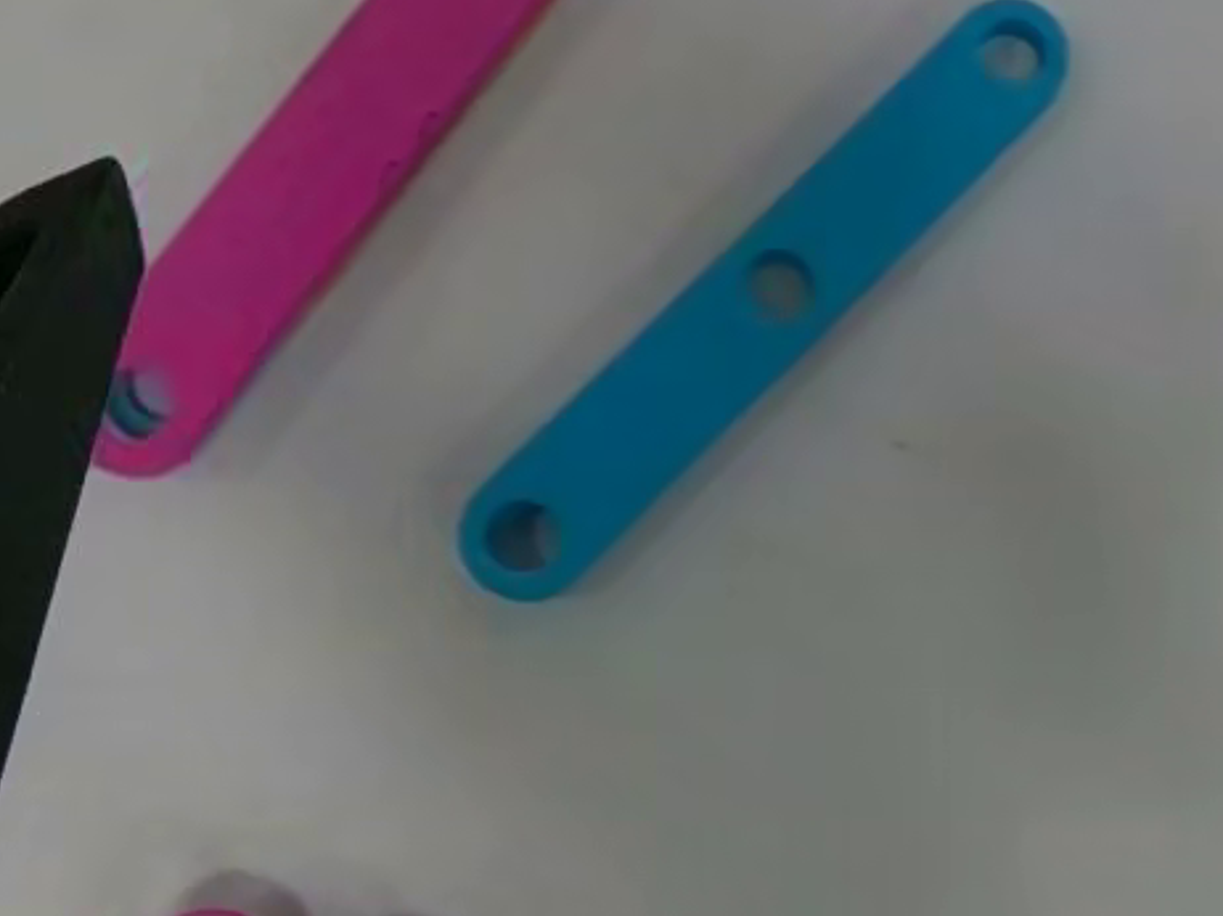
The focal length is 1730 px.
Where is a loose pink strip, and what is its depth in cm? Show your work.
Location: (395, 88)
Edge pixels: (314, 59), (431, 151)
Size in the image = sqrt((431 - 314)**2 + (151 - 59)**2) = 149 px
Physical size ~ 2.1 cm
Distance from the camera = focal length * physical size / size in the image = 1730 * 2.1 / 149 = 24.4 cm
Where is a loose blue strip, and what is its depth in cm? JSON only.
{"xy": [763, 289], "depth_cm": 24.7}
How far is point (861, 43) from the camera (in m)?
0.263
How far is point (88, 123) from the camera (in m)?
0.247
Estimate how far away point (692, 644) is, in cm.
23.7
